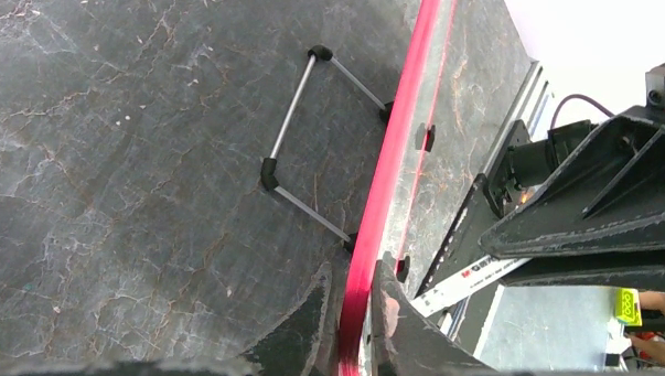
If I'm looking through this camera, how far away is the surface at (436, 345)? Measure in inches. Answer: 3.2 in
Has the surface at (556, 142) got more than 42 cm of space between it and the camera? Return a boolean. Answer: True
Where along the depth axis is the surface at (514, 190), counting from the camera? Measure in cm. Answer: 68.0 cm
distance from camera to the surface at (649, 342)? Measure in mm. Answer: 3288 mm
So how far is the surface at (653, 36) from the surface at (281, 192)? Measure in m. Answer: 0.742 m
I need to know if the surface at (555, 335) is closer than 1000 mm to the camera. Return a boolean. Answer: True
